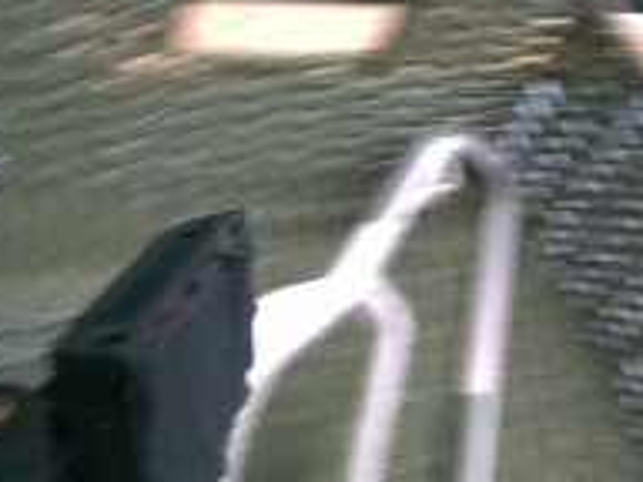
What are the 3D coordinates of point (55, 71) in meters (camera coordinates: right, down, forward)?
(-0.090, -0.058, 0.264)

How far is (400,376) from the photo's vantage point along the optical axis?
0.297 meters

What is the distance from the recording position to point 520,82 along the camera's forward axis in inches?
13.12

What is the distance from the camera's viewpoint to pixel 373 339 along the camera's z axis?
304mm

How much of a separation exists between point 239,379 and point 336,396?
0.195 m

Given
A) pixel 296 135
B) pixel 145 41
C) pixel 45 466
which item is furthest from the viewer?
pixel 296 135

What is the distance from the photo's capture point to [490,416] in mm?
295

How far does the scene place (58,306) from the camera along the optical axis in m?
0.284

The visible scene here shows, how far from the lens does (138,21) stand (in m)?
0.257

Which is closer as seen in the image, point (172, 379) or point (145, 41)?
point (172, 379)

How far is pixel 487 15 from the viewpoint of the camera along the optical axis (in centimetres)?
29.4

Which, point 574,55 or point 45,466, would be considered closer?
point 45,466

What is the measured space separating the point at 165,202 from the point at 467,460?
16.5cm

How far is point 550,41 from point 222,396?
0.275 meters

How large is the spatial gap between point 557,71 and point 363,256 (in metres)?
0.121

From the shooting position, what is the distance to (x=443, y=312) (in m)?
0.319

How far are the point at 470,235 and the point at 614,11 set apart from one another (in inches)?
4.75

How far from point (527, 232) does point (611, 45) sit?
0.105m

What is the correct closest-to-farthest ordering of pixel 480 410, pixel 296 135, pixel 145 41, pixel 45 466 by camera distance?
pixel 45 466 < pixel 145 41 < pixel 480 410 < pixel 296 135

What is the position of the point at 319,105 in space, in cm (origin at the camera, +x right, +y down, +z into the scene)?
(0.0, -5.8, 31.2)

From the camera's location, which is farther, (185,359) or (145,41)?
(145,41)

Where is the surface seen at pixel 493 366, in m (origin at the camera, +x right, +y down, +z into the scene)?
(0.075, 0.055, 0.309)

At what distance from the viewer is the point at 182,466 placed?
3.14 inches
